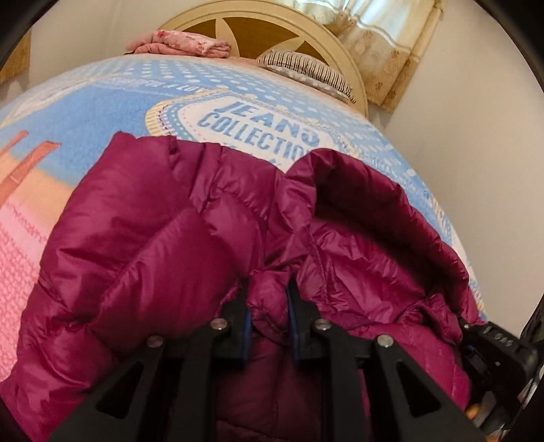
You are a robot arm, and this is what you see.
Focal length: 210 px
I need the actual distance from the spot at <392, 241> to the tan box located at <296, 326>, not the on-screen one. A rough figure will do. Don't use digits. Not found
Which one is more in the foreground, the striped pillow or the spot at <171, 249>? The spot at <171, 249>
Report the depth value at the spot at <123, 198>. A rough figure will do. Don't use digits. Eighty-five millimetres
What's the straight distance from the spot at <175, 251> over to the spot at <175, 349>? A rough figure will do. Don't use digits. Forty-three millimetres
